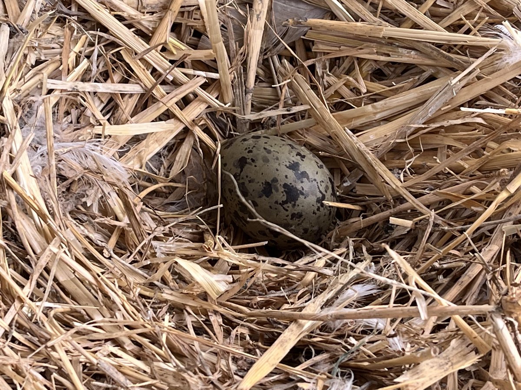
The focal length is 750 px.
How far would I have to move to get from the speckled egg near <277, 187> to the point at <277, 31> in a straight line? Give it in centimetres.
7.9
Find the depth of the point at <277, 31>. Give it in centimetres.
35.2
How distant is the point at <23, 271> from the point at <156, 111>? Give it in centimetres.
9.6
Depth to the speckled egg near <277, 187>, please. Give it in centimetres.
32.2
